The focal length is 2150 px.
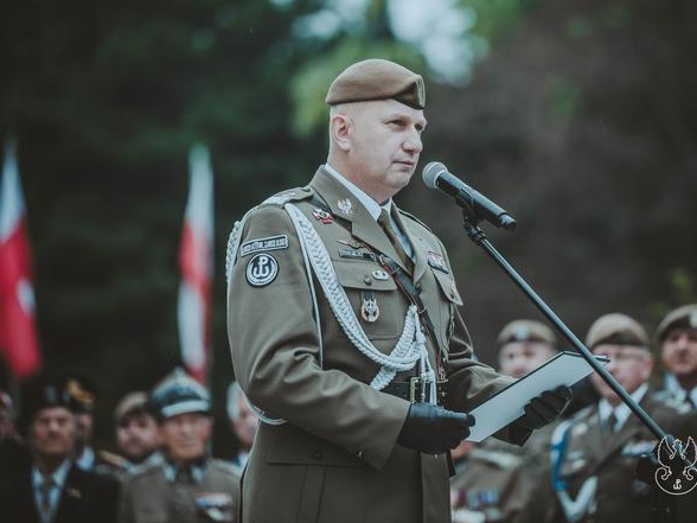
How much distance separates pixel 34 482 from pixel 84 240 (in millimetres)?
31687

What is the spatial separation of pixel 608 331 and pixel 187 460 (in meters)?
3.04

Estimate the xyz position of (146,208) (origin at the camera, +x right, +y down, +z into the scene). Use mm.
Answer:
(-4375, -1155, 46486)

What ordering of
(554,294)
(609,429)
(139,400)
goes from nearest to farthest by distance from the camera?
(609,429) → (139,400) → (554,294)

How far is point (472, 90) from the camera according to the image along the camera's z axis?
36976mm

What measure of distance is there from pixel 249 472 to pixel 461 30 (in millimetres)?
33090

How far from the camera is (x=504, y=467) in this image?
50.7 ft

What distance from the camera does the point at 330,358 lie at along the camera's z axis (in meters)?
7.23

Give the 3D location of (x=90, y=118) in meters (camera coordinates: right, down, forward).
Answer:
(-5.64, -3.14, 47.01)

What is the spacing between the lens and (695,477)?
791cm

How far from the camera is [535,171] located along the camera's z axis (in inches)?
1365

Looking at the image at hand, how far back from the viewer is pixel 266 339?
6.92 m

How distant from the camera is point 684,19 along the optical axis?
3200 centimetres

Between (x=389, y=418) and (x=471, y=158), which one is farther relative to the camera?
(x=471, y=158)

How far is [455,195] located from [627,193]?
25.3 m

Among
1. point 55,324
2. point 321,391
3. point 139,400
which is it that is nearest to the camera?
point 321,391

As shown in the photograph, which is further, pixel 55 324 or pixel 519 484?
pixel 55 324

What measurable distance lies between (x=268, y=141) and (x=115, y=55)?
3907 mm

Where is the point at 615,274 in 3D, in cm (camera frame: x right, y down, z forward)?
(403, 20, 3239)

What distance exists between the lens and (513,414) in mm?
7568

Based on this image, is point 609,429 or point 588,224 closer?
point 609,429

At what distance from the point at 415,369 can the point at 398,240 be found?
73 cm

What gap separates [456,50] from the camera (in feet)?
134
